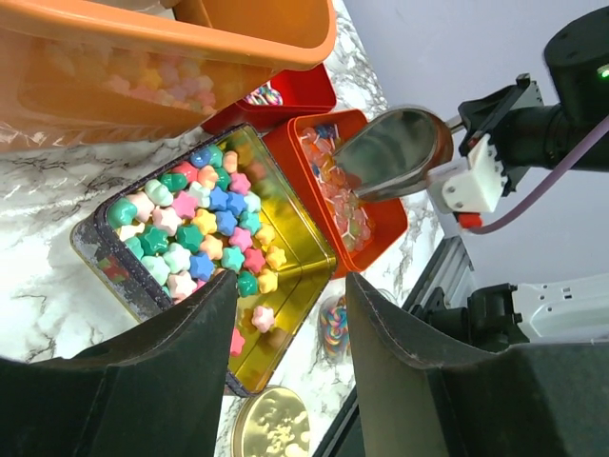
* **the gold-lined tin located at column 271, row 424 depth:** 322 mm
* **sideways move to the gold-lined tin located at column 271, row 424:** left 24 mm
